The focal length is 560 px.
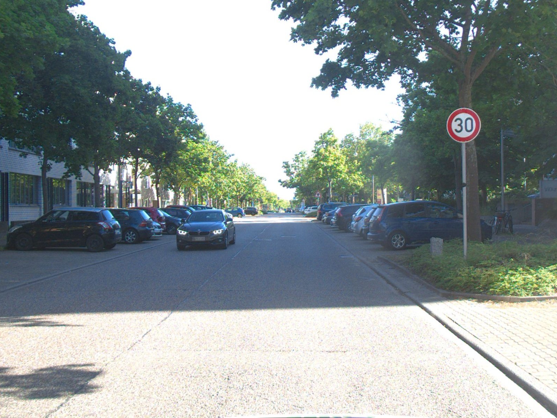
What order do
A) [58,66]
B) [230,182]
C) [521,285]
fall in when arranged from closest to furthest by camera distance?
1. [521,285]
2. [58,66]
3. [230,182]

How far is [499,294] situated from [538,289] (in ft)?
2.01

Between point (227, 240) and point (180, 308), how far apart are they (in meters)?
12.4

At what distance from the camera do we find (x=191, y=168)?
180ft

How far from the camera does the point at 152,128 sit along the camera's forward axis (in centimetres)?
3750

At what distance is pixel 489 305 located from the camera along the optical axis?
8.28 metres

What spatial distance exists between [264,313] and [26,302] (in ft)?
13.6

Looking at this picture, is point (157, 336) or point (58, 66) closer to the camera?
point (157, 336)

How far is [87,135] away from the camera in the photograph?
24060 millimetres

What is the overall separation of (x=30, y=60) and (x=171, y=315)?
945cm

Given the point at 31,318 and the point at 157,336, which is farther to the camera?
the point at 31,318

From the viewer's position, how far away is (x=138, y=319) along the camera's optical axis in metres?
7.67

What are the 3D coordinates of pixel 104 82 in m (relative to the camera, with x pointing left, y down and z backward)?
(7.12, -4.94, -23.30)

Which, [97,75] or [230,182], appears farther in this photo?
[230,182]

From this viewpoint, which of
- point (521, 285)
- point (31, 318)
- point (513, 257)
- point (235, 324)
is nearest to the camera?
point (235, 324)

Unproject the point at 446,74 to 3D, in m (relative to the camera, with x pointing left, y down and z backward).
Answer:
(-4.62, -3.54, -15.28)

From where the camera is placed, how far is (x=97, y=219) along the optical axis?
785 inches

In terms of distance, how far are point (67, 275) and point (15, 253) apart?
682 centimetres

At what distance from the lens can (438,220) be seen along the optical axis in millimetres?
18887

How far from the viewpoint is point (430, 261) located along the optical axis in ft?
37.3

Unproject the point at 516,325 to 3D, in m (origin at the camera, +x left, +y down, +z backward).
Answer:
(-2.95, 1.37, -6.86)

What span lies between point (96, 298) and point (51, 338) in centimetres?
308

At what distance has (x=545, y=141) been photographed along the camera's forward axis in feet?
76.0
